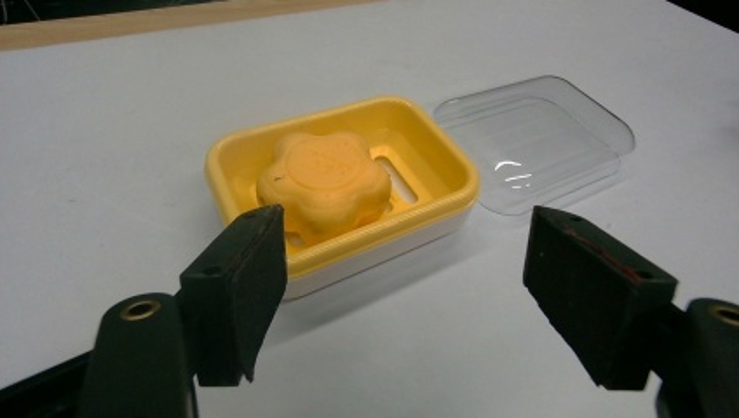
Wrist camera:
**Question:** At what distance from the camera does the orange flower-shaped soap at (323, 178) appear? (in cm) Reply in plain English.
**Answer:** It's roughly 17.5 cm from the lens.

**Question:** Of the surface at (199, 91) and the yellow soap dish at (429, 175), is the latter farther from the camera?
**Answer:** Nope.

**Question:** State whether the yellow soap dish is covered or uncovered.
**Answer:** The yellow soap dish is uncovered.

**Question:** Taking 19 cm as the threshold, is the surface at (546, 74) beyond it from the camera?
**Answer:** Yep.

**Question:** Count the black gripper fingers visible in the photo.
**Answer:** Two gripper fingers

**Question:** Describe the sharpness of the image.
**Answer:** Slightly soft and grainy

